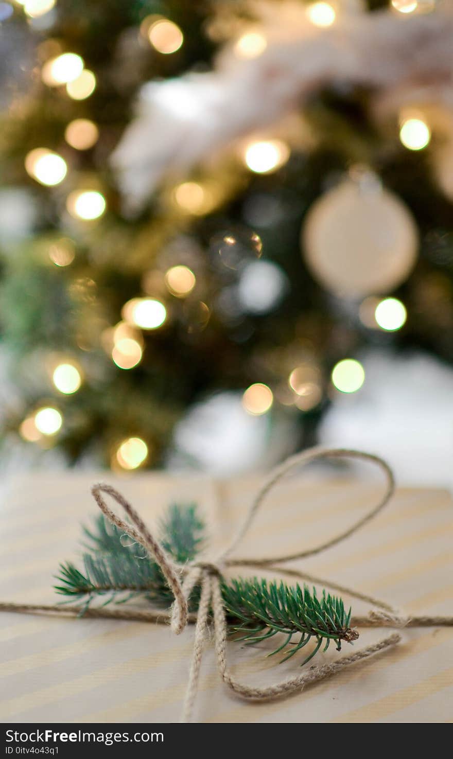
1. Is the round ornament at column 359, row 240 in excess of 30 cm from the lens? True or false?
true
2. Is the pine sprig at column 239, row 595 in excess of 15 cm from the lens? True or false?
true
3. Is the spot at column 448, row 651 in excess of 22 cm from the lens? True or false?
true
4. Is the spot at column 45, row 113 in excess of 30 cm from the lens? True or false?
true
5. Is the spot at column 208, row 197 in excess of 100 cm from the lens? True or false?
false
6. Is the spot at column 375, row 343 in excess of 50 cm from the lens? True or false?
true
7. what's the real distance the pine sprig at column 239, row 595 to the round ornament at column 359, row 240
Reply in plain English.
They're about 31.3 cm apart.
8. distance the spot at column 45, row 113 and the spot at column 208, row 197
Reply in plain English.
I'd say 14.7 cm.
